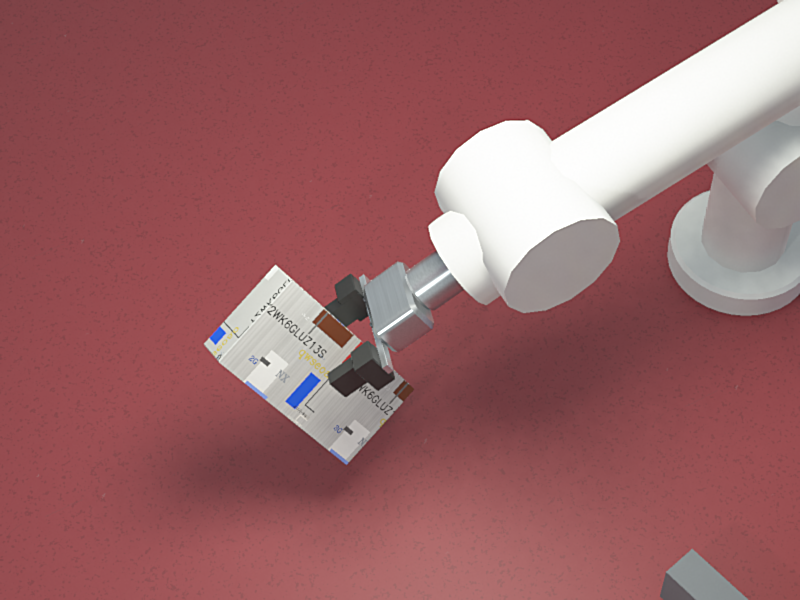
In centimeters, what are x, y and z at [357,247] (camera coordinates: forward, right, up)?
(162.5, -4.4, 5.4)

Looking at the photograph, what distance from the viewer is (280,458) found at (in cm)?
148.2

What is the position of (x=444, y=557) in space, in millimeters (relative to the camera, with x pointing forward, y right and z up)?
(1418, 40, -232)

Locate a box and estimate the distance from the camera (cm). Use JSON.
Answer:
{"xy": [299, 364], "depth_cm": 134.4}

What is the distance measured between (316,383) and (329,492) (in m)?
0.15

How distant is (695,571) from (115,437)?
0.55 m

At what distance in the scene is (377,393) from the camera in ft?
4.57

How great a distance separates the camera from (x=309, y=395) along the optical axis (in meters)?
1.36

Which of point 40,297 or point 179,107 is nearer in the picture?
point 40,297

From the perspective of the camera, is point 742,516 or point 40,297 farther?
point 40,297

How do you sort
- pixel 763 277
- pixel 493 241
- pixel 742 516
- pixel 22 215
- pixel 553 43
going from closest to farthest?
pixel 493 241
pixel 742 516
pixel 763 277
pixel 22 215
pixel 553 43

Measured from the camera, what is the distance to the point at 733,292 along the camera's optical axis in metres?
1.54

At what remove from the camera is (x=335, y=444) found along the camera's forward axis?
1.39 meters

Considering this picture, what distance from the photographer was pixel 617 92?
1743 mm

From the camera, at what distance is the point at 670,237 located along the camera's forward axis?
5.210 ft

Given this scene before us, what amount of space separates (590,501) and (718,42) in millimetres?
429

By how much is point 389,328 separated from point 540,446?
9.71 inches

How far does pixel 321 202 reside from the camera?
1661mm
